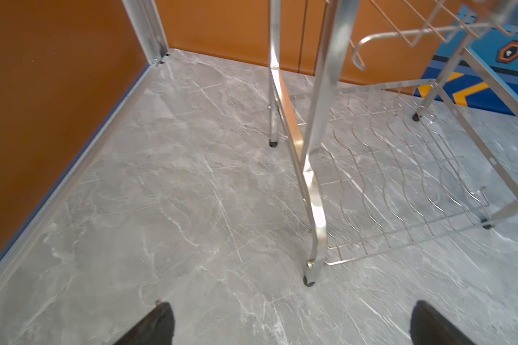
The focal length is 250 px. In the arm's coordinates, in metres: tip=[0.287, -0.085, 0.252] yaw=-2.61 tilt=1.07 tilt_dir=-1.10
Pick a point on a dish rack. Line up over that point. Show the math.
Dish rack: pixel (389, 194)
Where the gripper would land: (267, 344)
Offset right in the image ~ 0.194 m
Offset up in the image ~ 0.198 m
Image right, in the arm's axes = (cos(yaw), sin(yaw)) = (cos(-2.61), sin(-2.61)) = (-0.862, -0.507)
Image up, in the arm's axes = (-sin(yaw), cos(yaw)) = (0.507, -0.862)
Move = offset right * image right + offset up * image up = 0.194 * (-0.862, -0.507) + 0.198 * (0.507, -0.862) = (-0.067, -0.269) m
New position = tip + move = (0.287, -0.085) + (-0.067, -0.269) = (0.220, -0.354) m
Distance to move = sqrt((-0.067)**2 + (-0.269)**2) = 0.277 m
Lined up before moving (within 0.02 m)? 0.277 >= 0.02, so no
